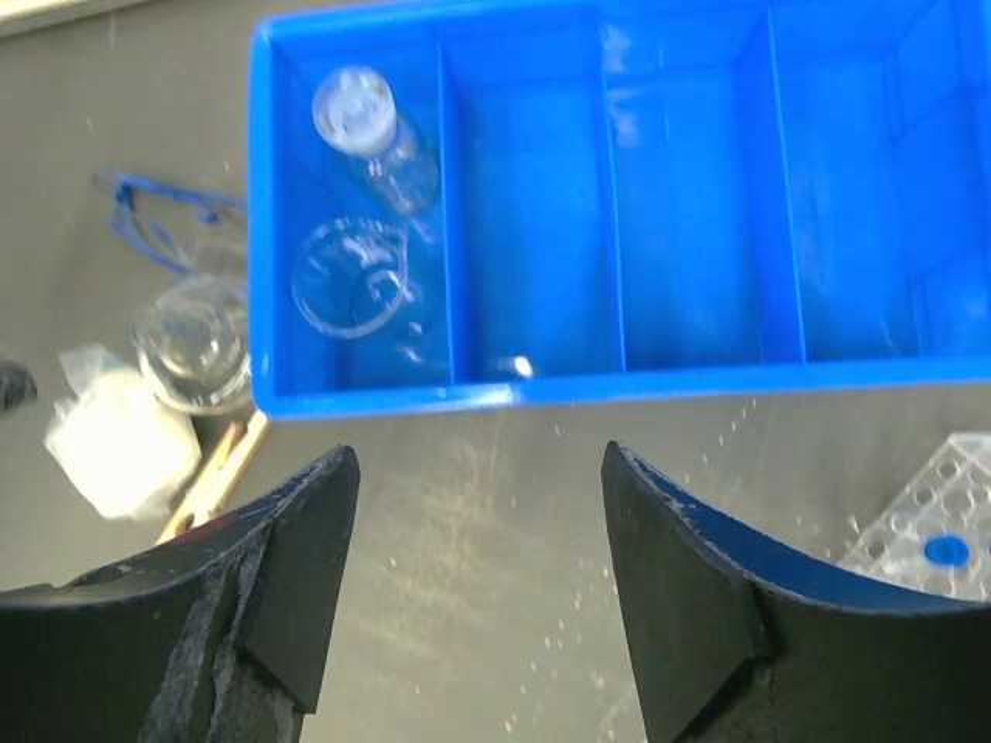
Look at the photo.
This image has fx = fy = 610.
- Does the narrow flask span less than 0.02 m in width?
[A] No
[B] Yes
- A
- quick one: does the narrow flask move right or left to get to the blue bin at (697, 373)?
[A] right
[B] left
- A
- In image coordinates, must the blue bin at (697, 373) move up or down to reach the narrow flask?
[A] up
[B] down
- A
